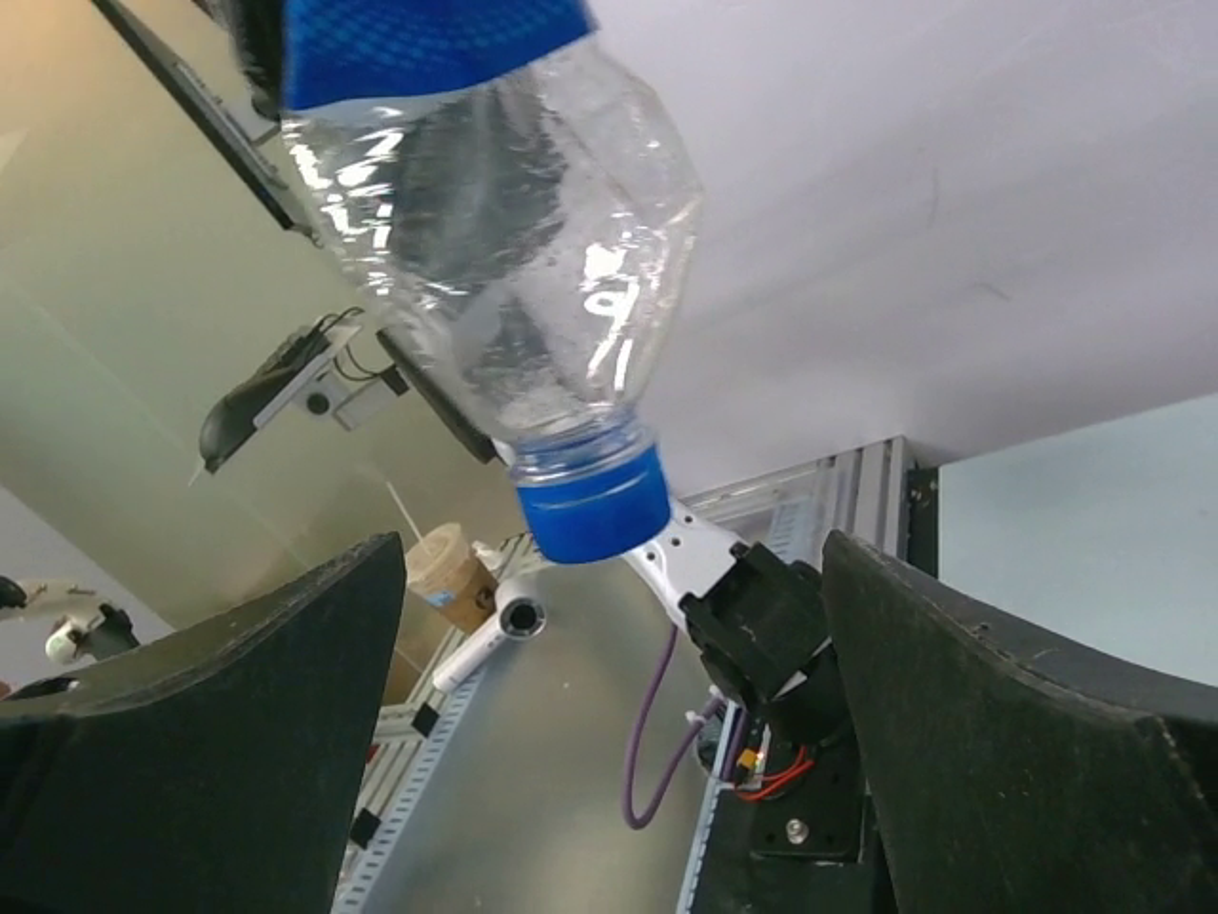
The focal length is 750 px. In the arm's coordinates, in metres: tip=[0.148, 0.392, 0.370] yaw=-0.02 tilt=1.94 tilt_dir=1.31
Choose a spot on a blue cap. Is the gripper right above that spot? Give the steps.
Blue cap: at (590, 518)
Where the gripper would land: (611, 545)
Error right in the image ≈ 0.000 m
Error up in the image ≈ -0.002 m
Image right, in the arm's axes = (cos(yaw), sin(yaw)) = (cos(-0.02), sin(-0.02)) = (1.000, -0.020)
Image up, in the arm's axes = (-sin(yaw), cos(yaw)) = (0.020, 1.000)
Move = error right × image right + error up × image up = 0.000 × (1.000, -0.020) + (-0.002) × (0.020, 1.000) = (0.000, -0.002) m
Goal = tip + move = (0.148, 0.392) + (0.000, -0.002) = (0.148, 0.390) m
Distance to move = √(0.000² + (-0.002)²) = 0.002 m
Lined up (within 0.02 m)? 0.002 < 0.02, so yes
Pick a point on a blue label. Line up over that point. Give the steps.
Blue label: at (353, 48)
Where the gripper would land: (611, 545)
Error right in the image ≈ 0.014 m (measured in the arm's xy plane; from this camera angle, the point appears left of the landing spot)
Error up in the image ≈ -0.005 m (measured in the arm's xy plane; from this camera angle, the point appears above the landing spot)
Image right, in the arm's axes = (cos(yaw), sin(yaw)) = (cos(-0.02), sin(-0.02)) = (1.000, -0.020)
Image up, in the arm's axes = (-sin(yaw), cos(yaw)) = (0.020, 1.000)
Move = error right × image right + error up × image up = 0.014 × (1.000, -0.020) + (-0.005) × (0.020, 1.000) = (0.014, -0.005) m
Goal = tip + move = (0.148, 0.392) + (0.014, -0.005) = (0.162, 0.387) m
Distance to move = √(0.014² + (-0.005)²) = 0.015 m
Lined up to begin with (within 0.02 m)? 0.015 < 0.02, so yes
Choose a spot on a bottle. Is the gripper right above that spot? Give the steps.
Bottle: at (501, 181)
Where the gripper would land: (611, 545)
Error right in the image ≈ 0.022 m (measured in the arm's xy plane; from this camera angle, the point appears left of the landing spot)
Error up in the image ≈ -0.005 m (measured in the arm's xy plane; from this camera angle, the point appears above the landing spot)
Image right, in the arm's axes = (cos(yaw), sin(yaw)) = (cos(-0.02), sin(-0.02)) = (1.000, -0.020)
Image up, in the arm's axes = (-sin(yaw), cos(yaw)) = (0.020, 1.000)
Move = error right × image right + error up × image up = 0.022 × (1.000, -0.020) + (-0.005) × (0.020, 1.000) = (0.022, -0.005) m
Goal = tip + move = (0.148, 0.392) + (0.022, -0.005) = (0.170, 0.387) m
Distance to move = √(0.022² + (-0.005)²) = 0.023 m
Lined up (within 0.02 m)? 0.023 ≥ 0.02, so no
